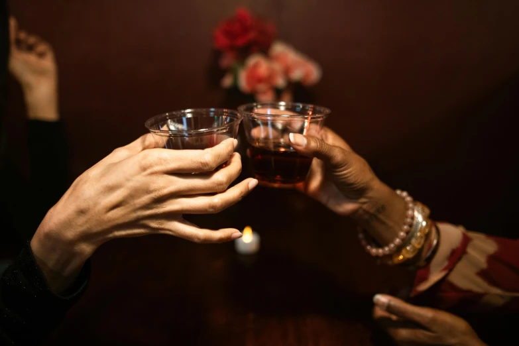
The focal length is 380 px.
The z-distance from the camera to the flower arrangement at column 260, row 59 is 65.2 centimetres.
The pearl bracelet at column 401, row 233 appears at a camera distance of 40.2 centimetres.
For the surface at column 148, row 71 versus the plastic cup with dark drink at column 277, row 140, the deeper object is the surface at column 148, row 71.
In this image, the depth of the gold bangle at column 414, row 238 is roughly 40.1 centimetres.
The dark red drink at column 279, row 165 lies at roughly 35.2 centimetres from the camera.
